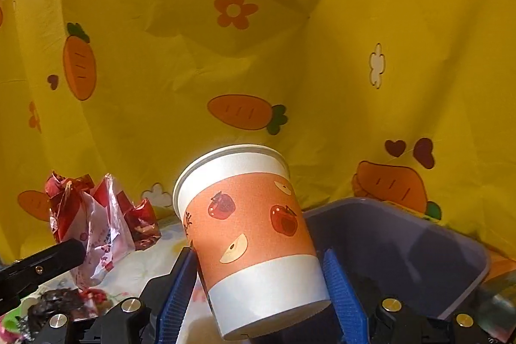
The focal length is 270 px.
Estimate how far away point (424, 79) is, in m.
0.280
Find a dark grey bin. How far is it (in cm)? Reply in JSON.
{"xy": [425, 252], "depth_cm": 25.5}
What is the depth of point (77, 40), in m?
0.356
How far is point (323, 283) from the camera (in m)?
0.103
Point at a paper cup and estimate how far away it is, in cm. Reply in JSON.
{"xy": [251, 239], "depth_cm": 10.4}
